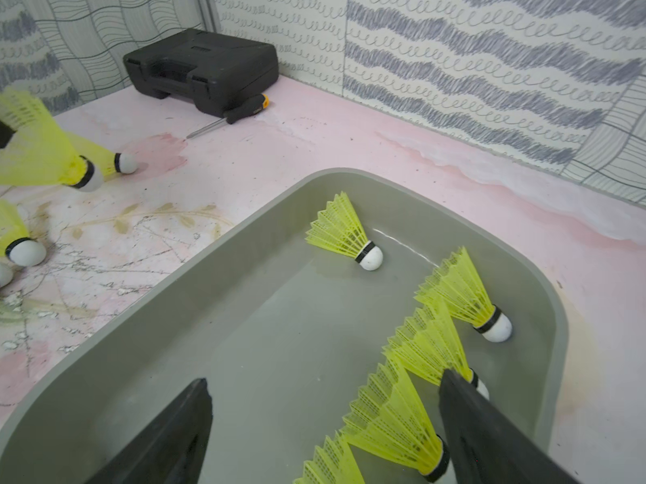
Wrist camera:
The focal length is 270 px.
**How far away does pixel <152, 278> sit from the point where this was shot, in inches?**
Depth: 11.5 in.

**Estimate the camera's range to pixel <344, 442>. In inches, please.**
Close to 6.9 in.

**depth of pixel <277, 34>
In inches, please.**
I'd estimate 23.1 in.

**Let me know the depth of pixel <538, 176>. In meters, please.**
I'd estimate 0.398 m.

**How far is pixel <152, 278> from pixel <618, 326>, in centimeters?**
About 47.2 cm.

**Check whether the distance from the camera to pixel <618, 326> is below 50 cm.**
Yes.

